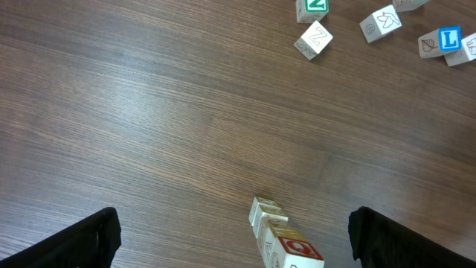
Q: To line the tool tip up with the pale wooden cube near (463, 56), do you move up or down in the image?
A: up
Q: How much more forward travel do the fingers need to be level with the pale block near (258, 200)? [m] Leave out the unit.
A: 0.162
Q: Determine the left-right offset of the pale wooden cube near (463, 56) from the fingertips. [m] Leave out the unit. Positive means left.
A: -0.297
Q: Tell me the along-axis distance from the gripper's tips to the pale wooden cube near (463, 56). [m] Leave out the unit.
A: 0.258
